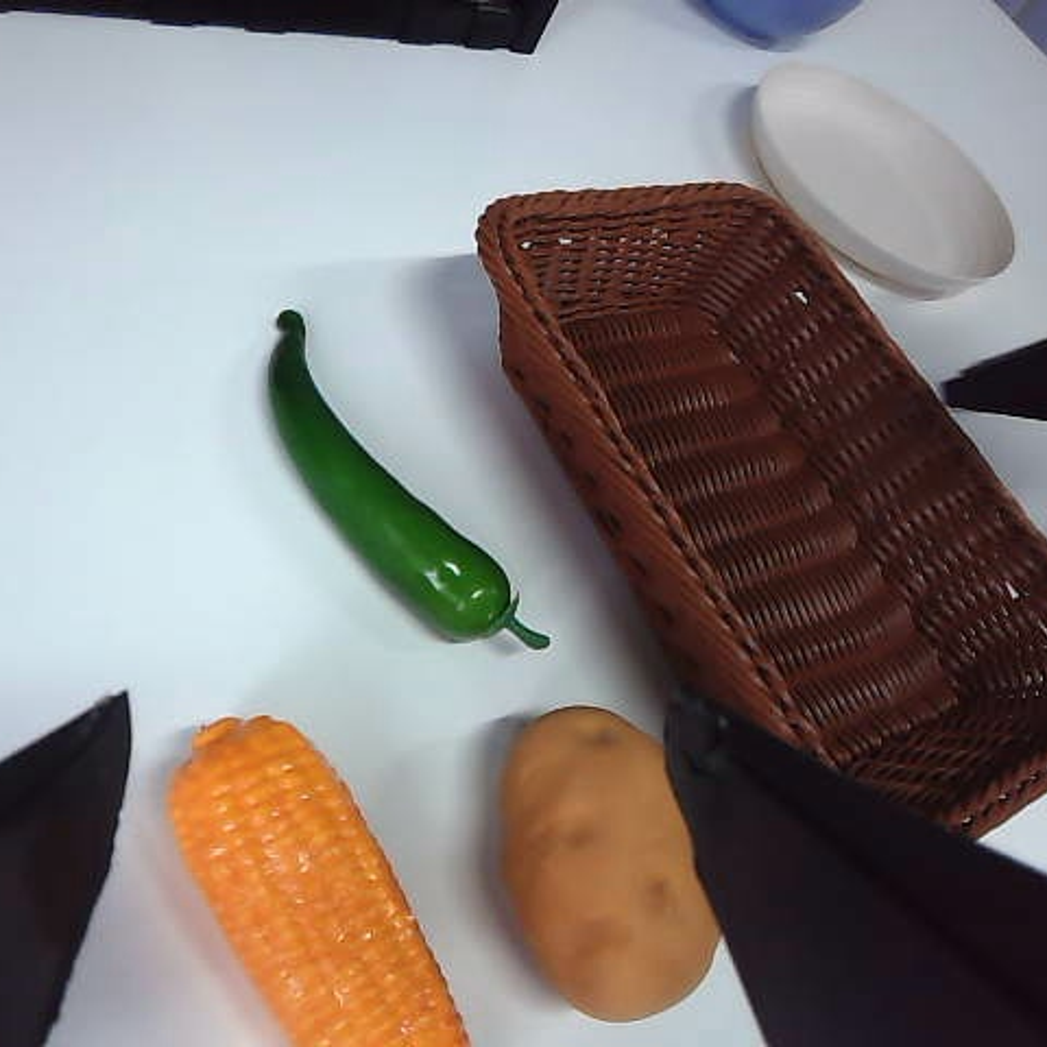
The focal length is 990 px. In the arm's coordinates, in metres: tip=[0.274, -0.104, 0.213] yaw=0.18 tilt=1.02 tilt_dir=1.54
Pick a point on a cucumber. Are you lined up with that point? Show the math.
Cucumber: at (374, 498)
Spot straight below the gripper: (175, 1005)
Error right in the image: about 0.045 m
Error up in the image: about 0.163 m
Image right, in the arm's axes = (cos(yaw), sin(yaw)) = (cos(0.18), sin(0.18)) = (0.984, 0.179)
Image up, in the arm's axes = (-sin(yaw), cos(yaw)) = (-0.179, 0.984)
Move = error right * image right + error up * image up = 0.045 * (0.984, 0.179) + 0.163 * (-0.179, 0.984) = (0.015, 0.168) m
Target = tip + move = (0.274, -0.104) + (0.015, 0.168) = (0.289, 0.064) m
Length of the move = sqrt(0.015^2 + 0.168^2) = 0.169 m
Lined up (within 0.02 m)? 0.169 >= 0.02, so no
